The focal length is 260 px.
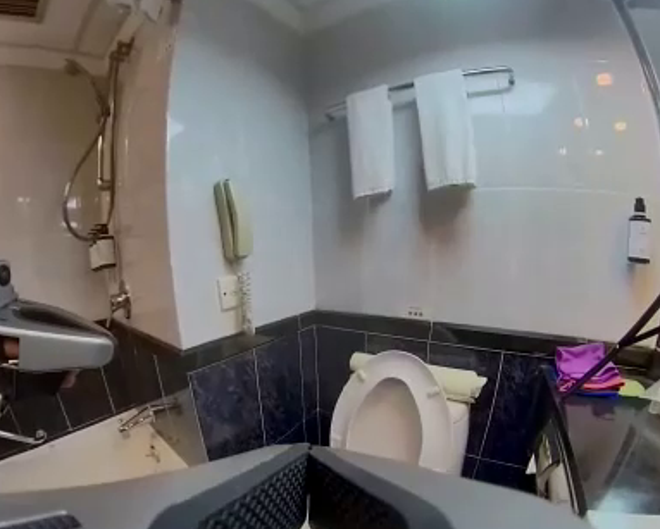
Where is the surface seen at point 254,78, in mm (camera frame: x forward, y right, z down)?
(789, -237, -631)

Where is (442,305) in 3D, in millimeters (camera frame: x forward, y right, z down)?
(786, 355, 121)

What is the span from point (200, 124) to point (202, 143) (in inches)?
2.17

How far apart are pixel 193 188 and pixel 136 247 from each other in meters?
0.28

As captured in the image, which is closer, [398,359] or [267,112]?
[398,359]

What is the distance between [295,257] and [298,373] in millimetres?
451

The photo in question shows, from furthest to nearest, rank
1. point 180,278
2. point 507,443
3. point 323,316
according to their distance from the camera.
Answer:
point 323,316, point 507,443, point 180,278

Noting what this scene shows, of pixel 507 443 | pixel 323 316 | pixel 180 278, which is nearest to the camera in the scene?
pixel 180 278

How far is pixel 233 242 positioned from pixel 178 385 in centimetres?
43.1

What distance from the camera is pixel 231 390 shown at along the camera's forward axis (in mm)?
682

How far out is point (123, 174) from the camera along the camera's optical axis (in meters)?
0.74

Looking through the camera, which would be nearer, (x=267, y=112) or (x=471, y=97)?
(x=471, y=97)

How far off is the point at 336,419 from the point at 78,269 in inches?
48.07

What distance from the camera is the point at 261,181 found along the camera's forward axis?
81.8cm

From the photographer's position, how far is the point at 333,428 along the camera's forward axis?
0.72m

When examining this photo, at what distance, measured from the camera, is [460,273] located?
2.480 ft

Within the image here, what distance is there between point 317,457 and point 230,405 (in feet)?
2.42

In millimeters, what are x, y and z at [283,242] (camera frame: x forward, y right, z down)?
(902, -160, -80)

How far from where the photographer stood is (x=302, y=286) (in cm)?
98.7

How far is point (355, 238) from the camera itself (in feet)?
3.09

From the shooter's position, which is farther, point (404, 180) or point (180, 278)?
point (404, 180)

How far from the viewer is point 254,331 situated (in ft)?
2.29

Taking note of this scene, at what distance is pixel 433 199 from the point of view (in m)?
0.79
